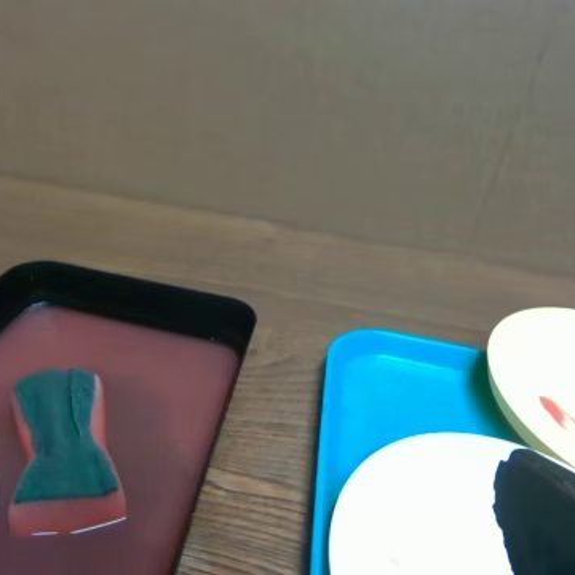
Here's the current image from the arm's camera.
What advance is still needed to bring the fingertips level with the tray @ (384,392), in centimeters? 23.1
The tray @ (384,392): left or right of the hand? right
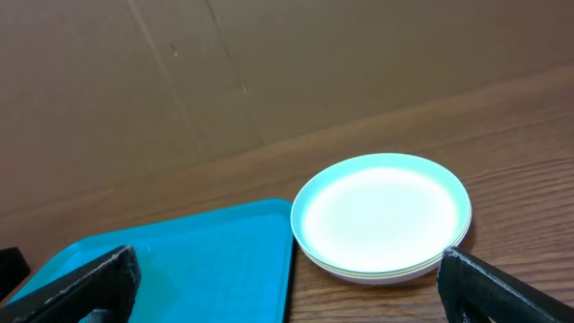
What advance is still needed to bring the fingertips level with the pale top plate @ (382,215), in centimeters? 21.2
The pale top plate: left or right of the hand? right
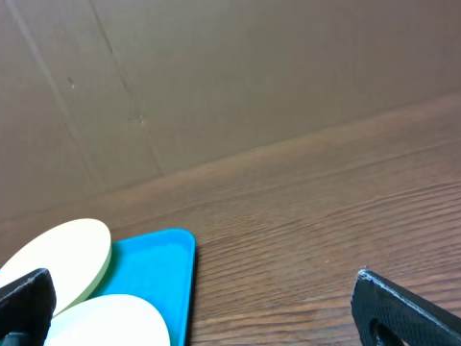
What advance is still needed to bring the fingertips level with the yellow-green plate @ (61,255), in centimeters? 30.4
The tray @ (161,255): left or right of the hand? left
